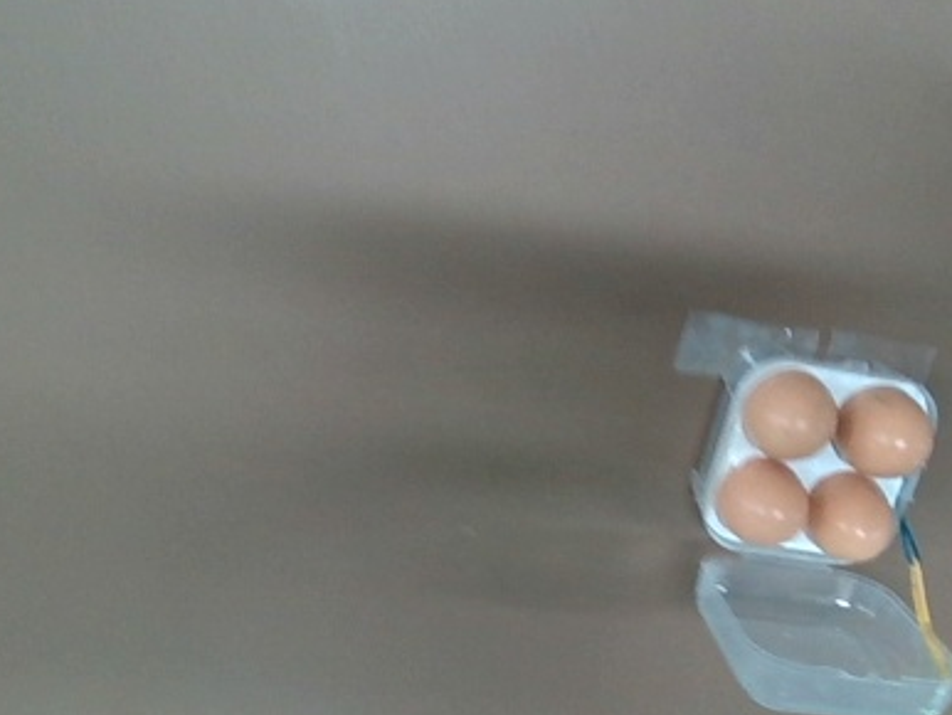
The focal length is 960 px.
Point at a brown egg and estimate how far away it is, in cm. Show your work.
Position in the image: (763, 501)
Endpoints: (738, 467), (785, 539)
Size in pixels = √((785 − 738)² + (539 − 467)²) = 86 px
Actual size ≈ 4.2 cm
Depth = focal length × actual size ÷ size in pixels = 960 × 4.2 ÷ 86 = 46.9 cm
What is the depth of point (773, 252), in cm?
45.6
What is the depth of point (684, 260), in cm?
45.3
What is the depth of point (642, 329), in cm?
46.5
